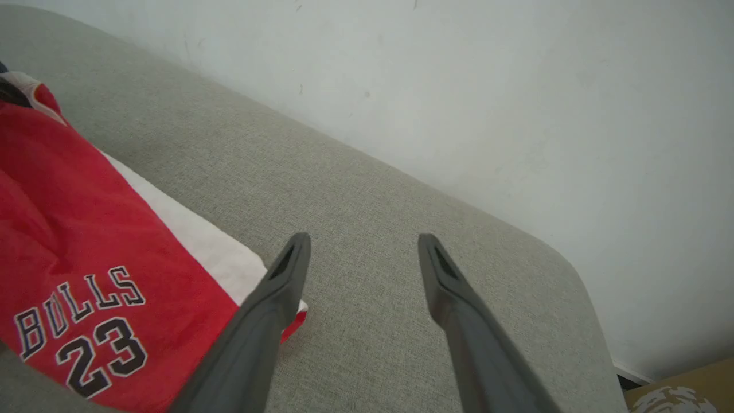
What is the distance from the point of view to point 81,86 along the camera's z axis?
0.314 m

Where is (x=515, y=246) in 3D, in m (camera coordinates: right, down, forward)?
(0.215, 0.059, 0.400)

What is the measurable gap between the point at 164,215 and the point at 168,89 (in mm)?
256

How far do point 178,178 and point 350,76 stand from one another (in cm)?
34.5

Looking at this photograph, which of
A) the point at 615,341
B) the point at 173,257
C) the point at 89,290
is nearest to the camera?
the point at 89,290

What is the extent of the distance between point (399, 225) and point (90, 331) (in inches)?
10.41

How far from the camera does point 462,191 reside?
561 millimetres

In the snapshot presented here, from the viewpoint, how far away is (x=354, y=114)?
1.775 ft

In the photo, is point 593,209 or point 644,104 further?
point 593,209

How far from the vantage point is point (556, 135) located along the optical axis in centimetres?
44.7

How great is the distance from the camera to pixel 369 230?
0.303 m

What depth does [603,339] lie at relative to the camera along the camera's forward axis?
1.091 ft

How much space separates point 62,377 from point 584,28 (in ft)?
1.926

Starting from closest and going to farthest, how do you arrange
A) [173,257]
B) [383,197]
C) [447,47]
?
[173,257] → [383,197] → [447,47]

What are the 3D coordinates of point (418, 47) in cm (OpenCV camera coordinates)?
(8.4, -24.3, 43.4)

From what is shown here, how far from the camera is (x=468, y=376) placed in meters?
0.063

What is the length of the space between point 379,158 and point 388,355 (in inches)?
16.45

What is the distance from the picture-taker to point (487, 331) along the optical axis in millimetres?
67

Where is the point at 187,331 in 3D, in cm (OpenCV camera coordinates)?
(-10.6, 7.6, 16.7)

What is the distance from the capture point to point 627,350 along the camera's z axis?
0.654 m

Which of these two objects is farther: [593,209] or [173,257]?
[593,209]

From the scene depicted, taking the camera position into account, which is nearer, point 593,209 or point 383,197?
point 383,197

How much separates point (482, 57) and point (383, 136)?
0.210m
